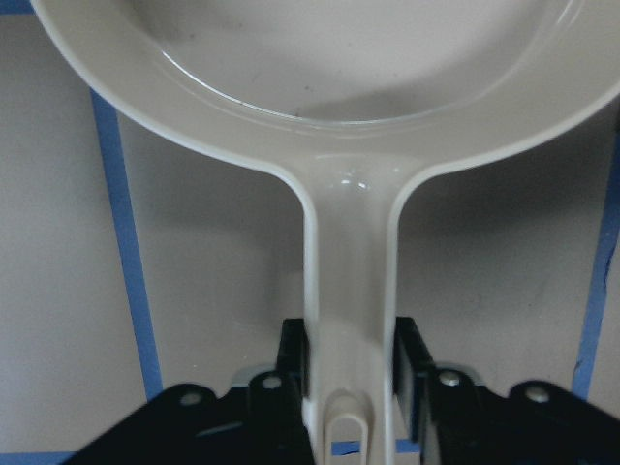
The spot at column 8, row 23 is 0.00 m above the tabletop.
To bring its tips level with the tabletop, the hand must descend 0.07 m.
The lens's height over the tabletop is 0.21 m.
